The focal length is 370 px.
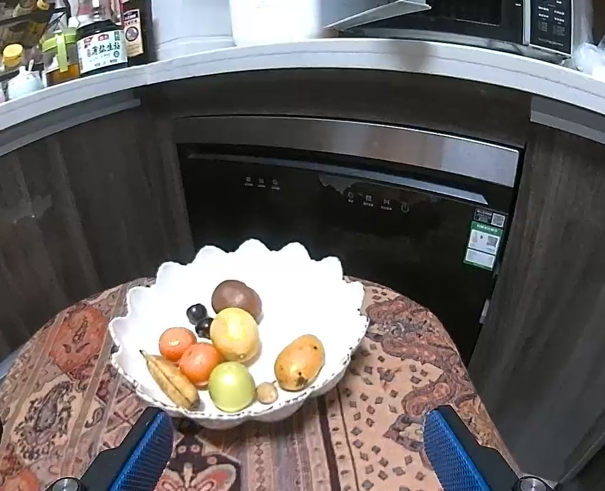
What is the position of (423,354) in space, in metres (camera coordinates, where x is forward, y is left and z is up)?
(0.410, -0.144, -0.125)

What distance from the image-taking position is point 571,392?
0.476 metres

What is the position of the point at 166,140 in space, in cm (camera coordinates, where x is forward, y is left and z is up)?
(70.2, 26.9, 21.9)

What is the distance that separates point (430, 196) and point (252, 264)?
0.262m

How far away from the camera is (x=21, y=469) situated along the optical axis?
260mm

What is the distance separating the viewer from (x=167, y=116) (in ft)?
2.218

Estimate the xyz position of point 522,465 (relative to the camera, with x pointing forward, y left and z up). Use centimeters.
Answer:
(59.1, -47.7, -44.5)

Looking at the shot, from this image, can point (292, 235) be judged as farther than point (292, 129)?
Yes

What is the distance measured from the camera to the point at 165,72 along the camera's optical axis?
59.0 cm

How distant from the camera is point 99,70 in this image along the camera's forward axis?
60.8cm

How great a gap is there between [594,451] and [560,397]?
0.182 m

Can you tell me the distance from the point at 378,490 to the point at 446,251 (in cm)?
35.0

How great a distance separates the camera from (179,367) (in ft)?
1.193

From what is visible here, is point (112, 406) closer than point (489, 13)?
Yes

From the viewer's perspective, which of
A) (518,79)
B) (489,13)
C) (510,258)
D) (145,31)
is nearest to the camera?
(518,79)

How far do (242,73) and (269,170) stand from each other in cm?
17.1

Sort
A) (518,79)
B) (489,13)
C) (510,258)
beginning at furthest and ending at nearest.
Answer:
(489,13), (510,258), (518,79)

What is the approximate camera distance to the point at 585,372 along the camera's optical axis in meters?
0.450

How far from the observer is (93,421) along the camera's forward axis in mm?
331

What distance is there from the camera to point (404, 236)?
541 mm

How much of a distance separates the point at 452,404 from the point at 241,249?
1.107ft

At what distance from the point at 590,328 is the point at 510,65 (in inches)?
15.09

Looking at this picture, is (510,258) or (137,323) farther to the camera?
(510,258)
